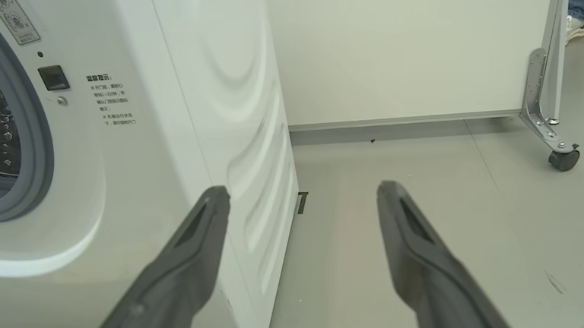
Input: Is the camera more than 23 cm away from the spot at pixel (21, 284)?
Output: yes
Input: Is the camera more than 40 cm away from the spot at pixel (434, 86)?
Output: yes
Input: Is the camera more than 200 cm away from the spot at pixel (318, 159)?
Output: no
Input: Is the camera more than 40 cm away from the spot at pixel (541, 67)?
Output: yes
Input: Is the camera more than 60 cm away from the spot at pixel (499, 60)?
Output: yes
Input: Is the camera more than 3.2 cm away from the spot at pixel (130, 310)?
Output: yes
